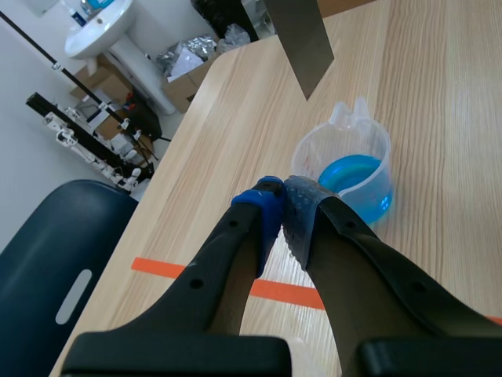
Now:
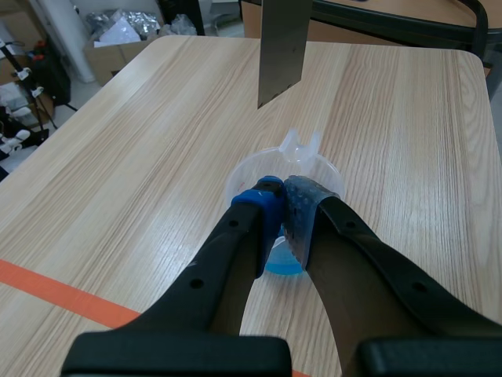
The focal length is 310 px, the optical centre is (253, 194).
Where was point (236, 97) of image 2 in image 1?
[291, 87]
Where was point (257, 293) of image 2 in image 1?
hidden
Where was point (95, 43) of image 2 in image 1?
[168, 79]
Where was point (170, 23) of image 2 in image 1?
[224, 37]
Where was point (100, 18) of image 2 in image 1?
[166, 56]
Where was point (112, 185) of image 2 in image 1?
[211, 189]
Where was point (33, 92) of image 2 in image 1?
[134, 136]
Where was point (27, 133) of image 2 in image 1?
[139, 170]
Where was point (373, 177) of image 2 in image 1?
[434, 120]
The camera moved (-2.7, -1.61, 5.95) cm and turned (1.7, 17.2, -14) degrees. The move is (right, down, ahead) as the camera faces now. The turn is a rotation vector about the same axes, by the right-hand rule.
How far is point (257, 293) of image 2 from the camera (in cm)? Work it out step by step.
Match in image 1: hidden, so can't triangulate
Depth by eye ≈ 28.0 cm
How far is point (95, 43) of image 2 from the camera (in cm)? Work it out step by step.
Match in image 1: (168, 79)
Lens distortion: small
Corrected for the turn = (168, 79) rotated by (-1.7, -17.2, 14) degrees = (93, 45)
Shift in x = 93 - 95 = -2 px, too small to triangulate
Depth by eye ≈ 194.4 cm
